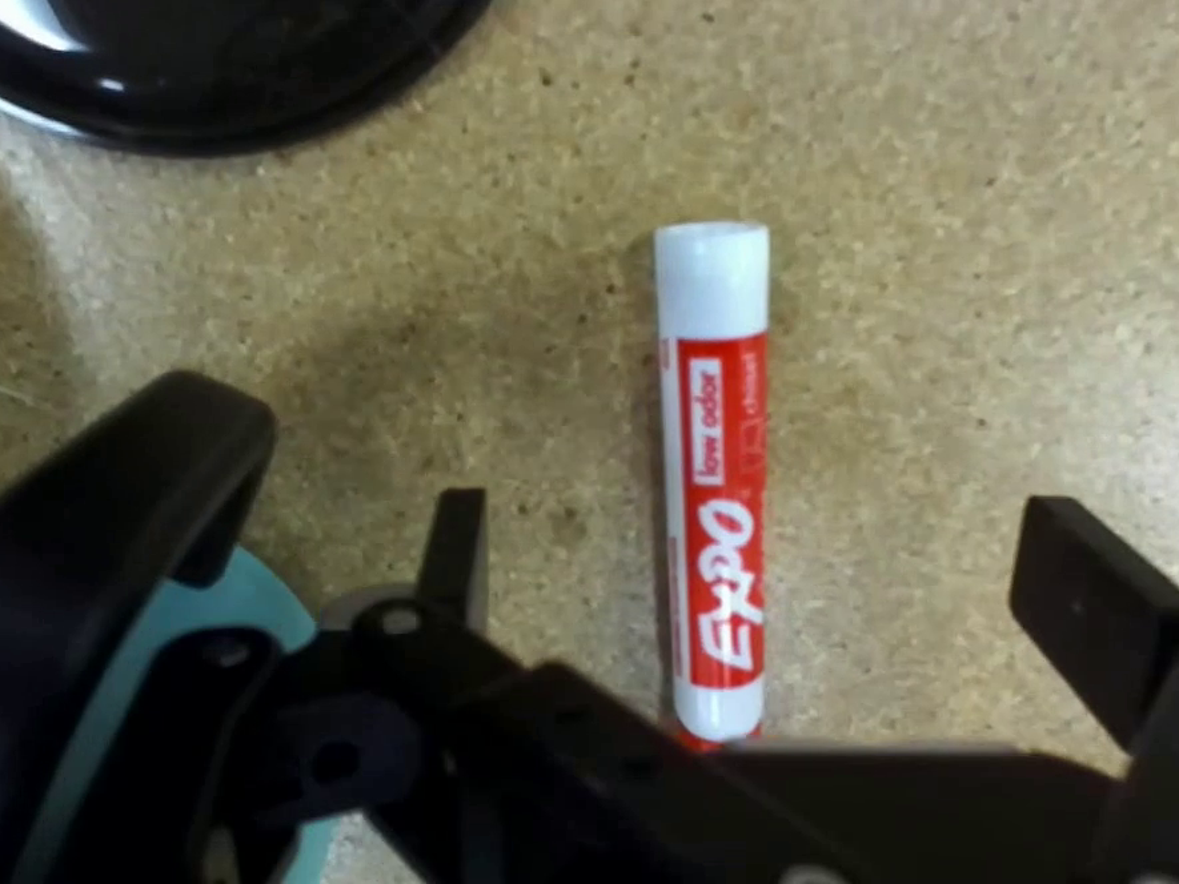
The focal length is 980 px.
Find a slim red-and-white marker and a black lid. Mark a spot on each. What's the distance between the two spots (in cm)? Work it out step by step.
Slim red-and-white marker: pixel (709, 253), depth ≈ 15.7 cm
Black lid: pixel (181, 40), depth ≈ 15.3 cm
Difference in the image plane ≈ 8.9 cm
Depth difference = 15.7 - 15.3 = 0.4 cm
Distance = sqrt(difference in the image plane^2 + depth difference^2) = sqrt(8.9^2 + 0.4^2) = 8.9 cm
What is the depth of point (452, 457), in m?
0.182
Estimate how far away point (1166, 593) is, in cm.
12.6
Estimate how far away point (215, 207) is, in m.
0.168
